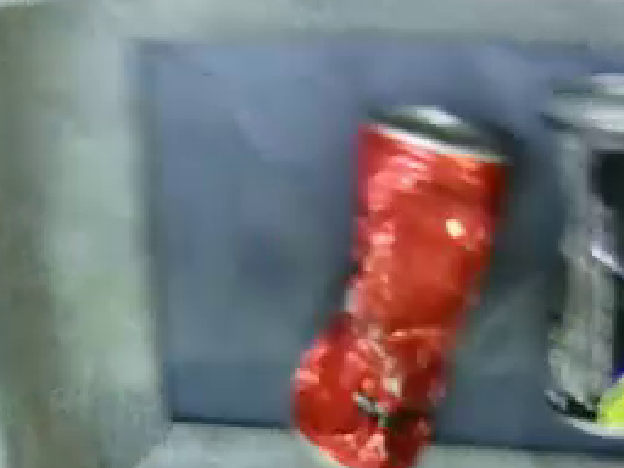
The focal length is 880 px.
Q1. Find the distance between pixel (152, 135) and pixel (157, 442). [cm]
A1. Somewhere around 13.0 cm.

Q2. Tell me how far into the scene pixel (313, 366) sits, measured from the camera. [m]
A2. About 0.329 m from the camera.

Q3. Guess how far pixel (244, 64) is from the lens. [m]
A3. It's roughly 0.322 m from the lens.

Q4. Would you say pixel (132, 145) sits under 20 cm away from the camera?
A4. No.

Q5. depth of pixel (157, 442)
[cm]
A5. About 36.7 cm.

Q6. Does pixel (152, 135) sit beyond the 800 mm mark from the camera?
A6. No.

